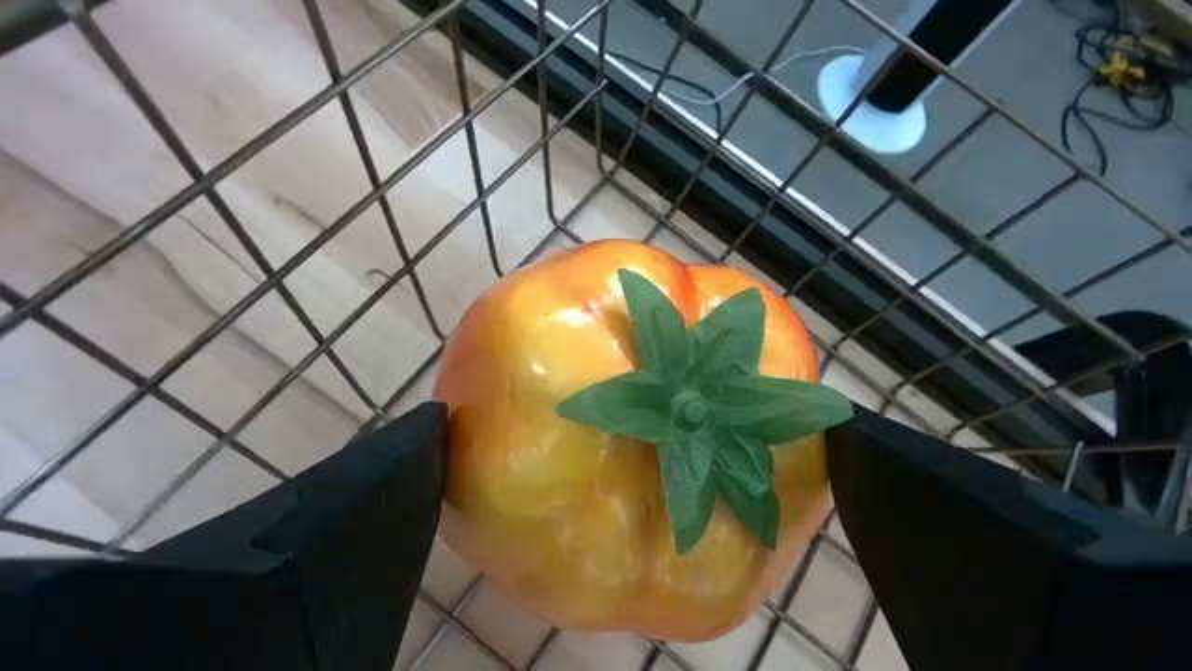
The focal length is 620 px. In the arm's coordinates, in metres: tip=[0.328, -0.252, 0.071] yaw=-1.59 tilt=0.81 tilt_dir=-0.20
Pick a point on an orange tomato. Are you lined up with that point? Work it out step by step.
Orange tomato: pixel (624, 446)
Spot straight below the gripper: (654, 436)
Gap right in the picture ≈ -0.008 m
Gap up in the picture ≈ -0.004 m
Picture right, in the arm's axes = (cos(yaw), sin(yaw)) = (cos(-1.59), sin(-1.59)) = (-0.019, -1.000)
Picture up, in the arm's axes = (-sin(yaw), cos(yaw)) = (1.000, -0.019)
Move = gap right * picture right + gap up * picture up = -0.008 * (-0.019, -1.000) + (-0.004) * (1.000, -0.019) = (-0.004, 0.008) m
Target = tip + move = (0.328, -0.252) + (-0.004, 0.008) = (0.324, -0.244) m
Length of the move = sqrt((-0.004)^2 + 0.008^2) = 0.009 m
Lined up (within 0.02 m)? 0.009 < 0.02, so yes
